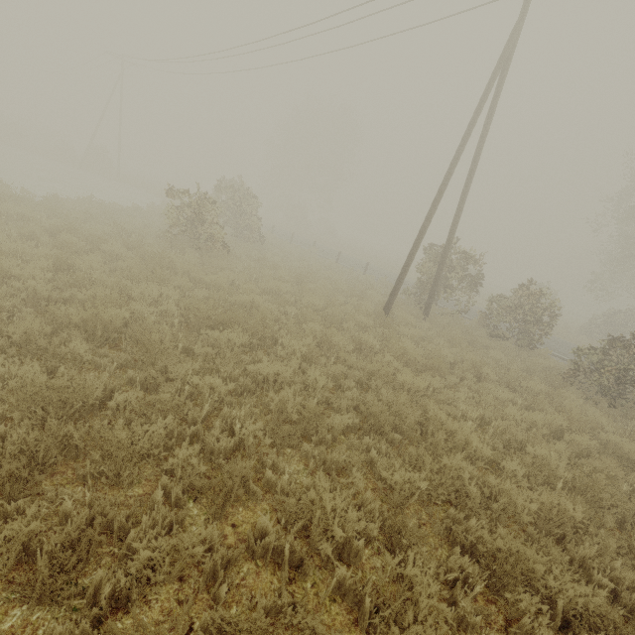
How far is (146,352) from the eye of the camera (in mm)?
5035

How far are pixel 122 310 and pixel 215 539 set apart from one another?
4347mm

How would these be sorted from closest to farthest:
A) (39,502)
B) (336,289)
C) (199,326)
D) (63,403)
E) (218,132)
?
(39,502), (63,403), (199,326), (336,289), (218,132)

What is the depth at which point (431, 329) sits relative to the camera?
41.5ft

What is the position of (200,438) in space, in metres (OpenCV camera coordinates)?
(-1.47, 1.52, 4.00)

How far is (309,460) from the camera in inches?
173

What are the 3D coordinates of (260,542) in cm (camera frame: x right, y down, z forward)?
(-56, 219, 310)

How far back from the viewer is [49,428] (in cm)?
303

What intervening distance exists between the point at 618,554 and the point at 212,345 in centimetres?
695

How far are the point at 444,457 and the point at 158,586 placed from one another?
3.51 meters

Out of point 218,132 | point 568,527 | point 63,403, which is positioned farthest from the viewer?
point 218,132

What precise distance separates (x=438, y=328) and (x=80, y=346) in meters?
11.6

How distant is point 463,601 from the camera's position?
298 centimetres

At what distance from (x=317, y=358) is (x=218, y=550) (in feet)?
13.7

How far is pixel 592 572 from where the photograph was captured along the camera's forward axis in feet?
12.4

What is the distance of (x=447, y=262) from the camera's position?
50.5 feet

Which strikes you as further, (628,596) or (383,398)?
(383,398)

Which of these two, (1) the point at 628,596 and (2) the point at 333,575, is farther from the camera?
(1) the point at 628,596

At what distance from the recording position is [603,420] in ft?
25.1

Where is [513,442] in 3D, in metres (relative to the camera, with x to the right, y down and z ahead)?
(3.78, 2.40, 6.12)

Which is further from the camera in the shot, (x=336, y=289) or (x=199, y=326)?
(x=336, y=289)

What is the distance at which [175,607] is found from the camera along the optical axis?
2502mm
